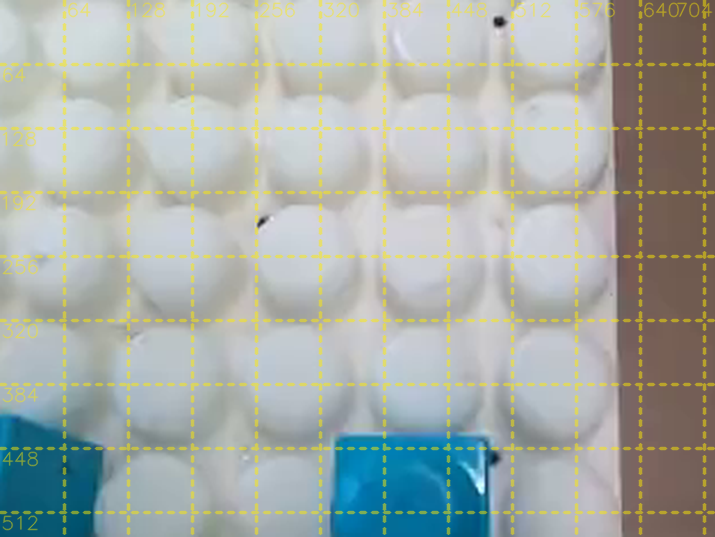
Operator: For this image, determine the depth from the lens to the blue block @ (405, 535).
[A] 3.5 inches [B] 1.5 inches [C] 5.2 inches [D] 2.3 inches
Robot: [C] 5.2 inches
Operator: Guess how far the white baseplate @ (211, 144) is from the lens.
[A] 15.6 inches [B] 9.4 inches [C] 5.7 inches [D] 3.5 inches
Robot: [B] 9.4 inches
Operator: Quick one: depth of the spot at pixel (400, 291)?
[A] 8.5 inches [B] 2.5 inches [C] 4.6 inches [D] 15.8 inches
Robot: [A] 8.5 inches
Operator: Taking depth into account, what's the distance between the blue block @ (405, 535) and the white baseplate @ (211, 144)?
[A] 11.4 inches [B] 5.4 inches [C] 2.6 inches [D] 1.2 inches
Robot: [B] 5.4 inches
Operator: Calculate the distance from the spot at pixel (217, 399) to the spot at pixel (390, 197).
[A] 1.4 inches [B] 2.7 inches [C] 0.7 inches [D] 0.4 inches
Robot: [B] 2.7 inches
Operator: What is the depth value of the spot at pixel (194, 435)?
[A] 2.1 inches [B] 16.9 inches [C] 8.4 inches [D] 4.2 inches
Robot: [C] 8.4 inches
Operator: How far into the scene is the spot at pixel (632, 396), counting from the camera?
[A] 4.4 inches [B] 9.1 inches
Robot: [B] 9.1 inches
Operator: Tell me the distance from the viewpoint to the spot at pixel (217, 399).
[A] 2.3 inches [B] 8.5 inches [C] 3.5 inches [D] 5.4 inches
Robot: [B] 8.5 inches
